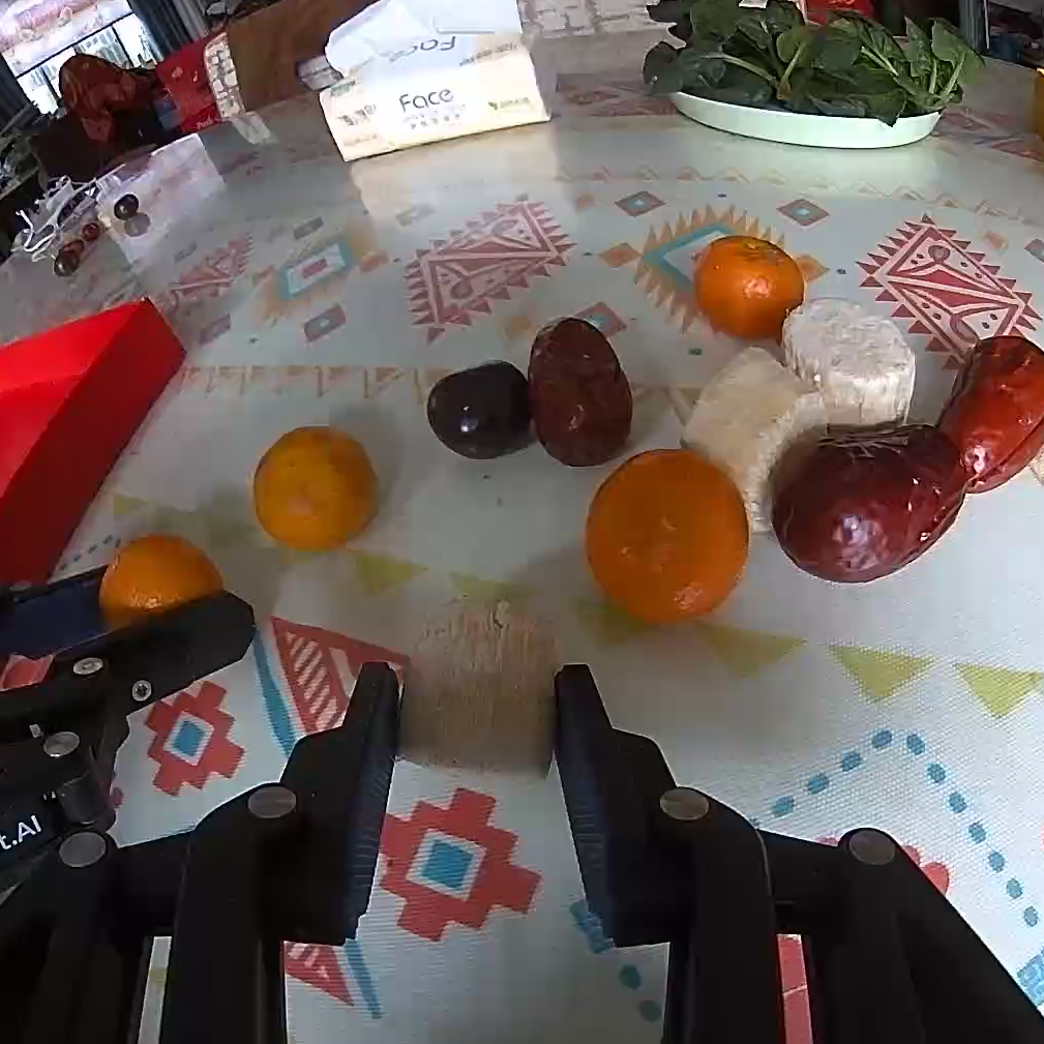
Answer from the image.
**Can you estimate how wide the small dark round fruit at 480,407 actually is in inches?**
1.0

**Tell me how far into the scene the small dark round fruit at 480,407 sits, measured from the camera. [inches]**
6.2

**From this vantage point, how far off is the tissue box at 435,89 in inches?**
12.4

